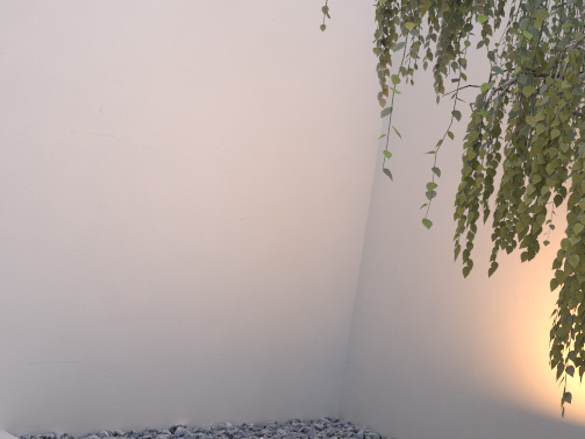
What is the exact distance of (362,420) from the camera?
469 cm

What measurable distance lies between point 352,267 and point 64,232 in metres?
1.34

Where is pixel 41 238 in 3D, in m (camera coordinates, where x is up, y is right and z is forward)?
(-0.07, -0.88, 4.06)

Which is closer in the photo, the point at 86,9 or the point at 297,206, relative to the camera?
the point at 86,9

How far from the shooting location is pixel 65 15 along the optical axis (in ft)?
13.2

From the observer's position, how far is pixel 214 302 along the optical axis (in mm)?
4464

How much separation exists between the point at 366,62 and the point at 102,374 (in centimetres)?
179

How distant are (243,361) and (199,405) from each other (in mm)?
257

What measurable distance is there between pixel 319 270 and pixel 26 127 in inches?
55.8

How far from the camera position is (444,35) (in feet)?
8.47

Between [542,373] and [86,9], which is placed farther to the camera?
[86,9]

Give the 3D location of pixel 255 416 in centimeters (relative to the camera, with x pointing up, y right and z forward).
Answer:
(-88, -13, 462)

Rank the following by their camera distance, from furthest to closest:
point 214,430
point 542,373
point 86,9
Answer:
1. point 214,430
2. point 86,9
3. point 542,373

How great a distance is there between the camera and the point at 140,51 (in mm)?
4194

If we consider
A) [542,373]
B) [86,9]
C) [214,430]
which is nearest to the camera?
[542,373]

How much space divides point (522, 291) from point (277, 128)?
4.46 feet

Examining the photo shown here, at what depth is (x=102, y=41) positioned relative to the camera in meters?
4.12

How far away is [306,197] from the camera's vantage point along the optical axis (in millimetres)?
4662

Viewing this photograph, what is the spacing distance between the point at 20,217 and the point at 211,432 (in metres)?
1.17

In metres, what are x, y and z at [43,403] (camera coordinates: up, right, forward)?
(-0.69, -0.87, 4.13)

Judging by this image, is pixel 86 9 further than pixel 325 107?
No

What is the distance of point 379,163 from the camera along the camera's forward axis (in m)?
4.83

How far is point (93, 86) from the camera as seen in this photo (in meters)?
4.11
